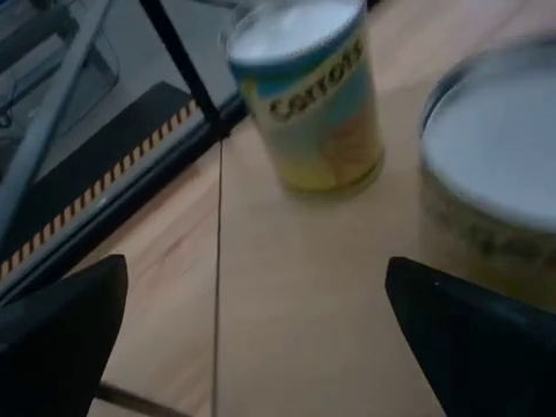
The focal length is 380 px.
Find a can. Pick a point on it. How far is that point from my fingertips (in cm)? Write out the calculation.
Where the fingertips would meet: at (265, 277), depth: about 11.0 cm
Can: at (293, 41), depth: about 16.6 cm
Ahead = object depth - fingertip depth = 16.6 - 11.0 = 5.6 cm
Right of the fingertips: about 1.8 cm
Down from the fingertips: about -9.5 cm
Distance = sqrt(ahead^2 + right^2 + down^2) = sqrt(5.6^2 + 1.8^2 + (-9.5)^2) = 11.2 cm
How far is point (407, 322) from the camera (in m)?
0.10
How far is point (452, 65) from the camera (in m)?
0.32
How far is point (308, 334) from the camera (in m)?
0.18
